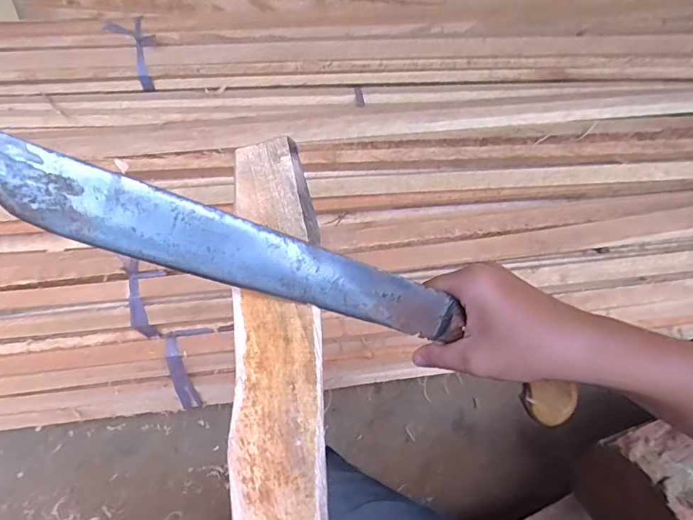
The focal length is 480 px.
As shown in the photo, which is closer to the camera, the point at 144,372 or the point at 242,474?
the point at 242,474

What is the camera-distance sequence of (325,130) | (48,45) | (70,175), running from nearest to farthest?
1. (70,175)
2. (325,130)
3. (48,45)

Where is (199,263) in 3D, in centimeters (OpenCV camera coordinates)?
(-8.9, 0.2, 28.8)

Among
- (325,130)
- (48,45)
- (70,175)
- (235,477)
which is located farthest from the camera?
(48,45)

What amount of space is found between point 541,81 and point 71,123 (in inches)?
31.35

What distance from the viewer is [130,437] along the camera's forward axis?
89.6cm

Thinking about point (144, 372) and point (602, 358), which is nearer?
point (602, 358)

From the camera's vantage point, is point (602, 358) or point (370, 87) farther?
point (370, 87)

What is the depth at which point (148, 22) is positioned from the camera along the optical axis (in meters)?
0.813

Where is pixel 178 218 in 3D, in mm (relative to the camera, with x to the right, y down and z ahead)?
(-98, -24, 277)

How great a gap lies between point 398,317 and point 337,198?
1.343ft

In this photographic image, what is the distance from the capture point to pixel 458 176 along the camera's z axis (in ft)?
2.359

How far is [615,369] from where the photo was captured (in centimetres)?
30.0

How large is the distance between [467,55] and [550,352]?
0.682 meters

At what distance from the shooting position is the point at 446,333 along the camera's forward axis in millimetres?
335

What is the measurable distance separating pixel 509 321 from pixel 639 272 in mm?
544

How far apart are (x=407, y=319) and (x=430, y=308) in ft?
0.056

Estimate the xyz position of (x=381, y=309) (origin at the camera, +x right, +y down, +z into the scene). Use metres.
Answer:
(0.024, 0.034, 0.326)

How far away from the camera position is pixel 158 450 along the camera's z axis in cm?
89.4

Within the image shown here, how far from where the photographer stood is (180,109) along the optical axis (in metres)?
0.790

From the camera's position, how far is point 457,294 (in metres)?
0.328

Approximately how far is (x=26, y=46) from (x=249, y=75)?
379 mm

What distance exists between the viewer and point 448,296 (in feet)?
1.103
